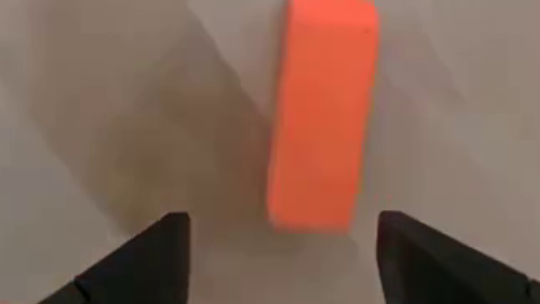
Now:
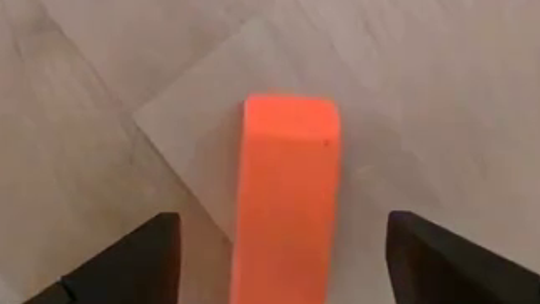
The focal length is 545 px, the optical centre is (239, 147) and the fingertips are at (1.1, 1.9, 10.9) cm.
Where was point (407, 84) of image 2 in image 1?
out of view
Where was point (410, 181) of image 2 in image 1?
[432, 74]
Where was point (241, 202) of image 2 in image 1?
[283, 93]
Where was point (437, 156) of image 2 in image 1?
[457, 53]
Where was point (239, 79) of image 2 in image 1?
out of view
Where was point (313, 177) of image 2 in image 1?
[350, 71]
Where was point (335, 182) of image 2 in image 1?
[369, 75]
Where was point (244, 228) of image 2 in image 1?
[286, 116]
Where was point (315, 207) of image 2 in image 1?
[350, 98]
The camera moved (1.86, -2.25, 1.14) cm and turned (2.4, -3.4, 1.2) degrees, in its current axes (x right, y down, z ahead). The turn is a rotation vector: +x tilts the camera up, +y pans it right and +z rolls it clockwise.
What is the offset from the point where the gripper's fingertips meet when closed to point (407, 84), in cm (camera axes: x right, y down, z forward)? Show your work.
In image 1: out of view, so can't triangulate
Depth by eye ~ 12.7 cm
Right of the camera = (x - centre x) * depth / focal length = (407 - 239) * 12.7 / 545 = 3.9 cm
Down from the camera = (y - centre y) * depth / focal length = (84 - 147) * 12.7 / 545 = -1.5 cm
Offset = (right, down, depth) - fingertips = (3.9, -1.5, 12.7) - (1.1, 1.9, 10.9) = (2.8, -3.4, 1.8) cm
Is that point where the fingertips would close? no
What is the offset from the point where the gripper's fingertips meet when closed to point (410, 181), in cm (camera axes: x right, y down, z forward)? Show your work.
In image 1: (432, 74)
Lens distortion: small
Corrected for the turn = (432, 74) rotated by (-2.4, 3.4, -1.2) degrees = (467, 91)
Shift in y = 91 - 181 = -90 px
Pixels from centre = 91 - 147 = -56 px
Depth = (focal length * move down - pixels from centre * move ahead) / shift = (545 * (-2.25) - (-56) * 1.14) / (-90) = (-1226.25 - (-63.84)) / (-90) = -1162.41 / (-90) = 12.9 cm
Right of the camera = (x - centre x) * depth / focal length = (410 - 239) * 12.9 / 545 = 4.0 cm
Down from the camera = (y - centre y) * depth / focal length = (181 - 147) * 12.9 / 545 = 0.8 cm
Offset = (right, down, depth) - fingertips = (4.0, 0.8, 12.9) - (1.1, 1.9, 10.9) = (2.9, -1.1, 2.0) cm
Is that point where the fingertips would close? no
